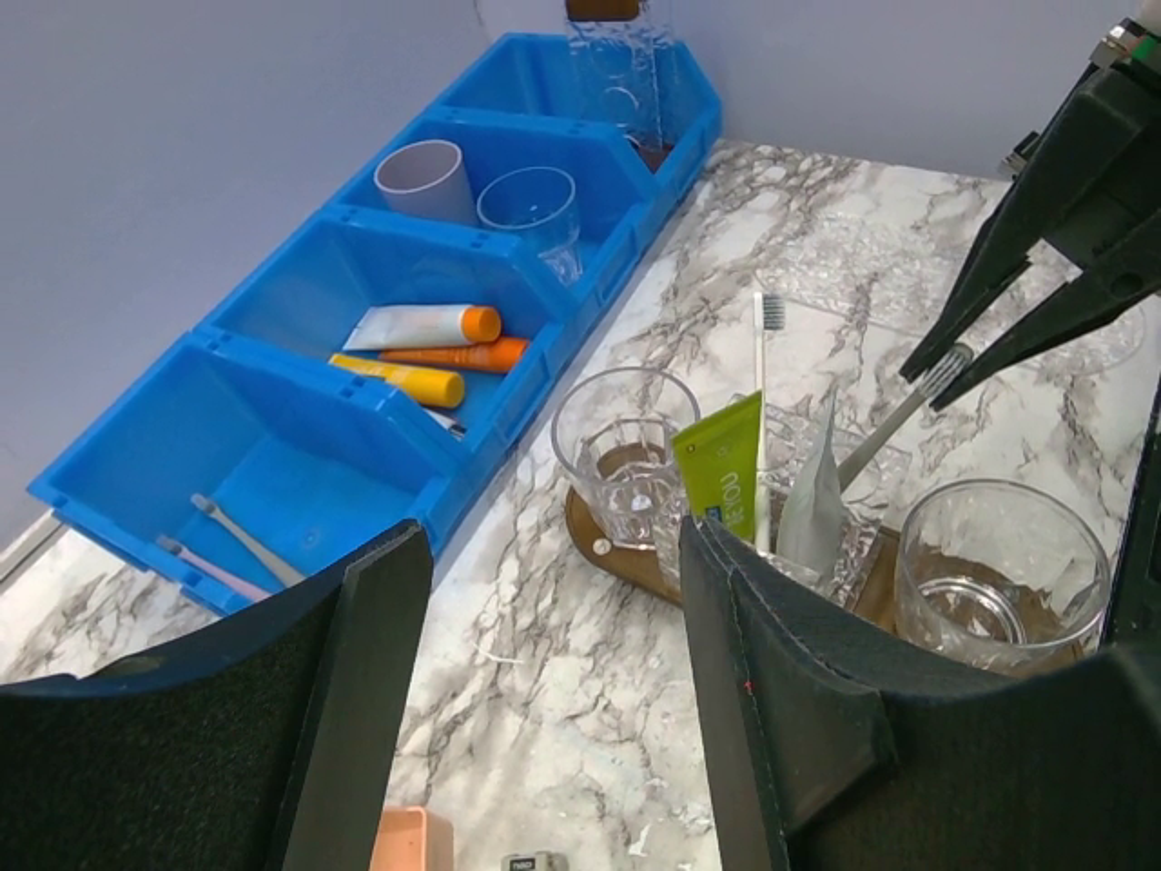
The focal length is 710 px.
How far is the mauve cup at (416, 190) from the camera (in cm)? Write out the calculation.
Real size ~ 7.1 cm
Edges: (385, 199), (466, 178)
Size in pixels = sqrt((466 - 385)**2 + (199 - 178)**2) = 84 px
Depth = focal length * real size / size in pixels = 710 * 7.1 / 84 = 60.0 cm
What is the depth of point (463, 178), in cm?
61.8
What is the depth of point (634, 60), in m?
0.595
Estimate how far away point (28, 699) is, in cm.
4.1
